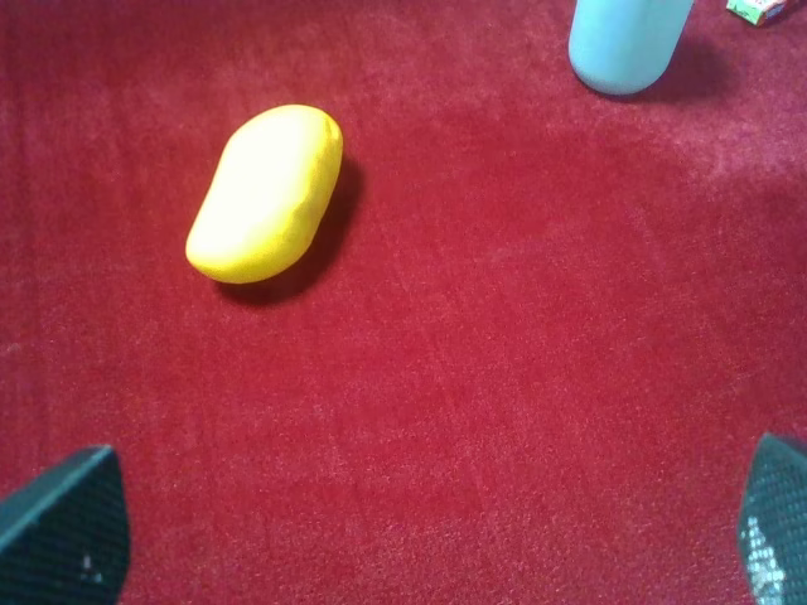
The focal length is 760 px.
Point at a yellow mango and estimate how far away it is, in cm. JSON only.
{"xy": [270, 192], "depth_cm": 40.5}
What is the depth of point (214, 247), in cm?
39.9
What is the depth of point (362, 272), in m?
0.440
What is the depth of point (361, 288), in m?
0.435
